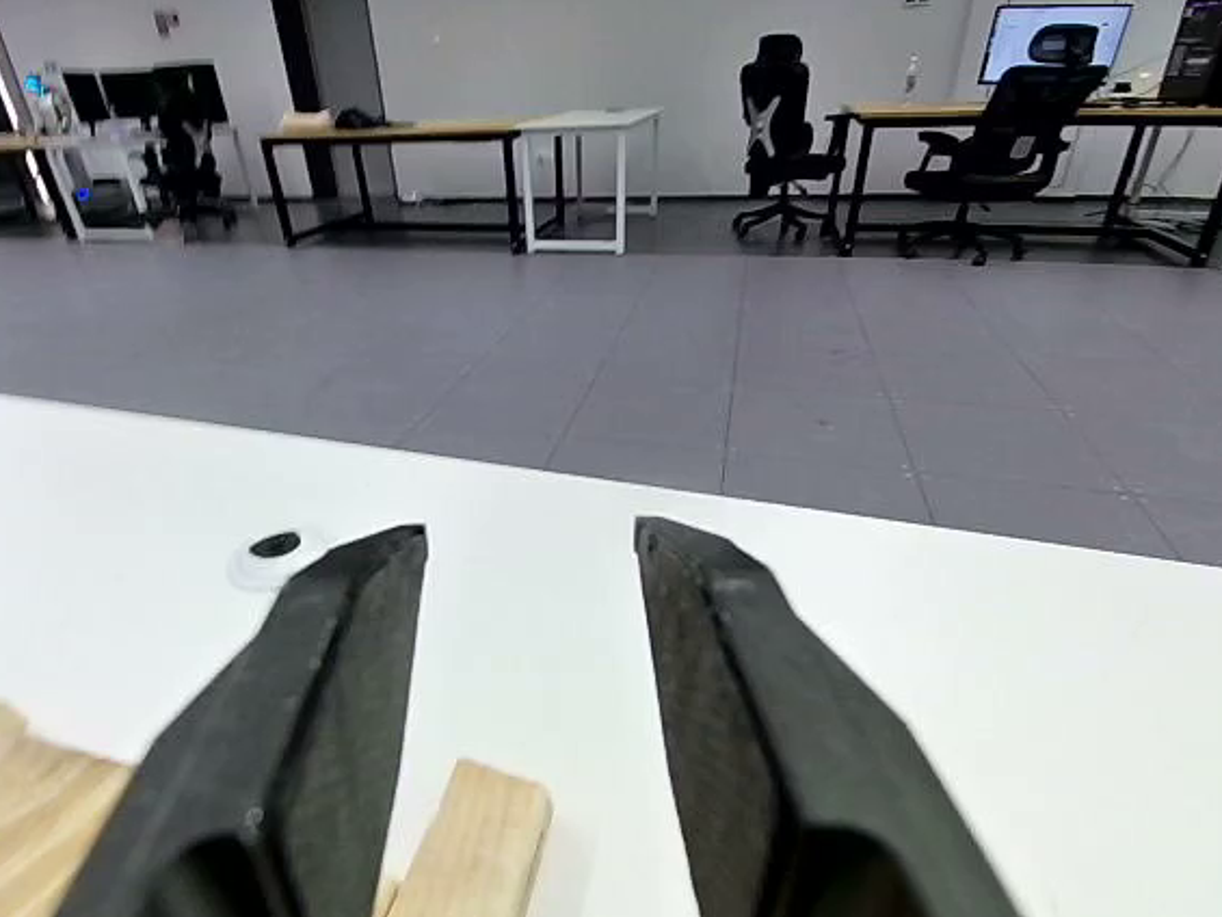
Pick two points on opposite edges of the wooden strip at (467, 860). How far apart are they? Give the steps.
Actual size: about 3.7 cm
Edges: (422, 844), (530, 882)
Size in the image = sqrt((530 - 422)^2 + (882 - 844)^2) = 114 px
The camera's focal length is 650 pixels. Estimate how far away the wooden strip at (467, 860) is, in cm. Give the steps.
Depth = focal length * actual size / size in the image = 650 * 3.7 / 114 = 21.1 cm
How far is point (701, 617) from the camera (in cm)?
7.1
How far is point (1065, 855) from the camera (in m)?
0.217
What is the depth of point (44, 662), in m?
0.303
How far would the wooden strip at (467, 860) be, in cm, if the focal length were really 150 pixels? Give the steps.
Depth = focal length * actual size / size in the image = 150 * 3.7 / 114 = 4.9 cm
